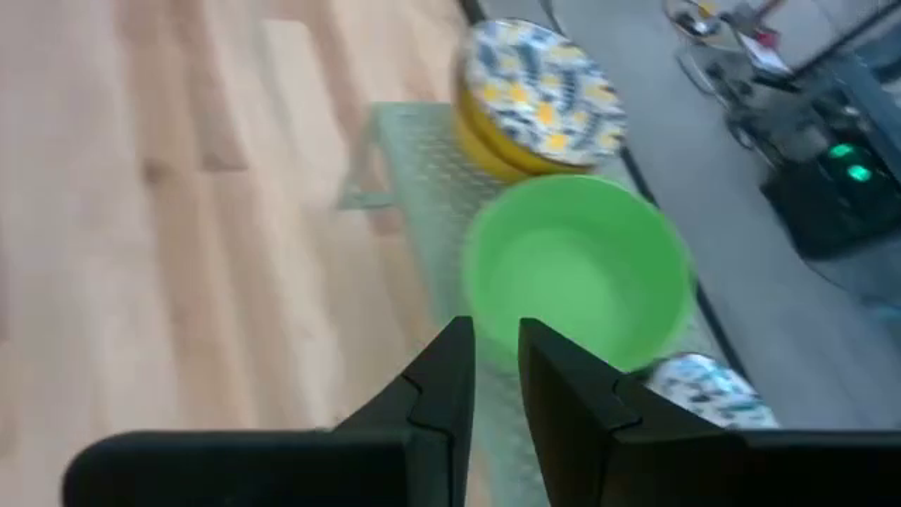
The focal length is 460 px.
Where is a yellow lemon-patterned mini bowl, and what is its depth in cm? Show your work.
Location: (539, 107)
Edges: (461, 63), (621, 143)
Size in pixels = sqrt((621 - 461)^2 + (143 - 63)^2) = 179 px
Real size: about 11.6 cm
Distance = focal length * real size / size in pixels = 460 * 11.6 / 179 = 29.8 cm
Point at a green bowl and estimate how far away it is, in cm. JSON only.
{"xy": [577, 262], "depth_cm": 28.8}
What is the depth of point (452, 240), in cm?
30.6
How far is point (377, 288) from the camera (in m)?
0.420
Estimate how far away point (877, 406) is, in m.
1.978
